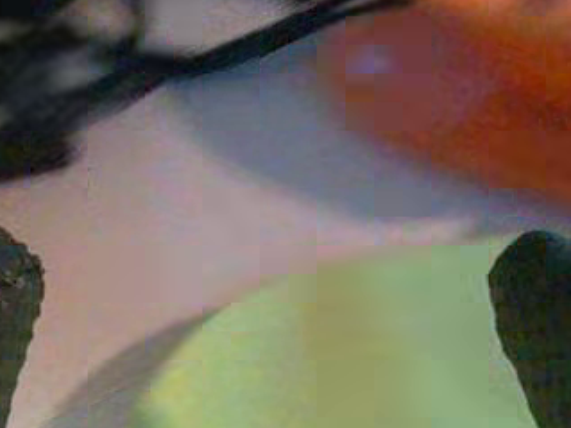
Which is at a greater distance from the camera, the spot at (287, 303) or the spot at (197, 221)?
Options: the spot at (197, 221) | the spot at (287, 303)
=> the spot at (197, 221)
Need depth of the spot at (212, 72) from the camera.
Options: 51.9 cm | 80.1 cm | 123.6 cm | 33.6 cm
=> 33.6 cm
How much distance separates the camera from the spot at (460, 240)?
Options: 15.4 cm | 23.0 cm
=> 23.0 cm
